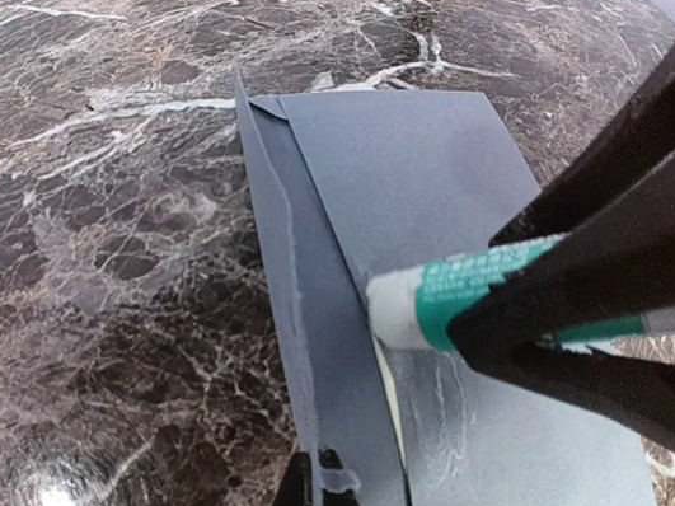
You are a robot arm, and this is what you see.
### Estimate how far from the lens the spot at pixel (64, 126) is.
About 137 mm.

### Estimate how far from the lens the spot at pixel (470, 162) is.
About 158 mm.

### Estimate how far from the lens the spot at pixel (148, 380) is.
About 105 mm.

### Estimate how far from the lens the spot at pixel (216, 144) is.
About 144 mm.

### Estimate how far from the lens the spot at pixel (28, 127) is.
About 134 mm.

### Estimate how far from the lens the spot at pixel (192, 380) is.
About 108 mm.

